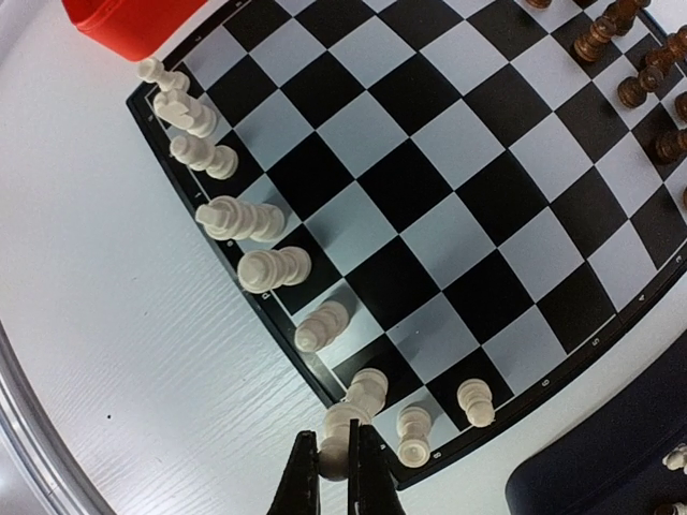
Looking at this photo, what's the depth of the surface at 108,64?
21.7 cm
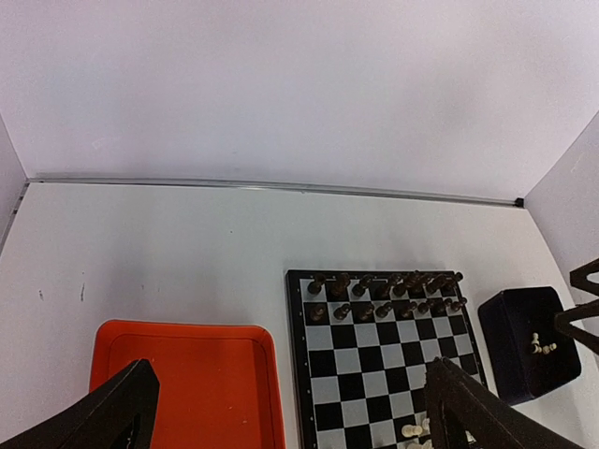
Looking at this photo, what's the depth of the surface at 138,429?
7.7 cm
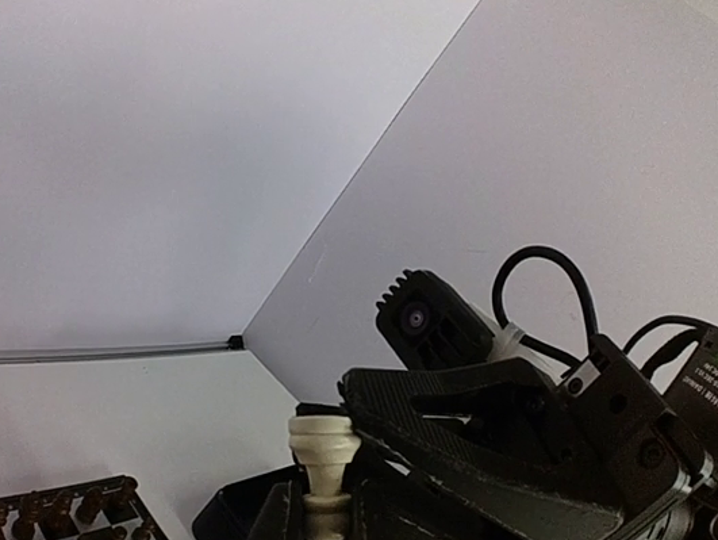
Looking at this photo, what's the depth of the surface at 173,152?
45.4 cm
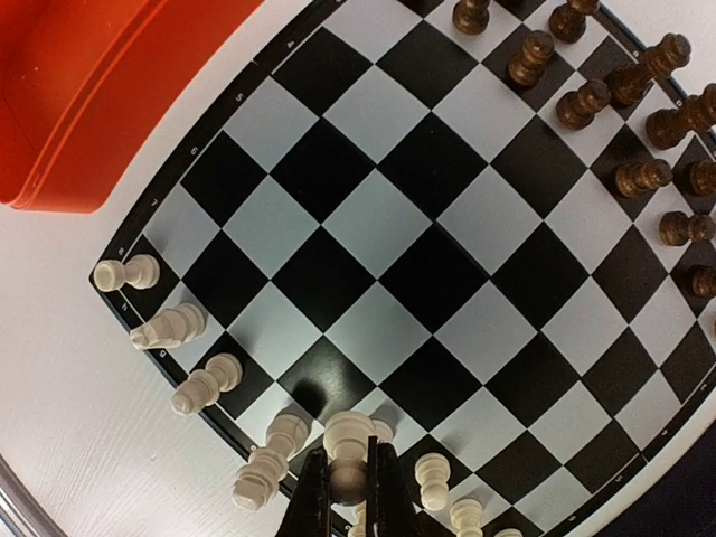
Looking at this photo, what's the depth of the surface at 547,239?
14.1 cm
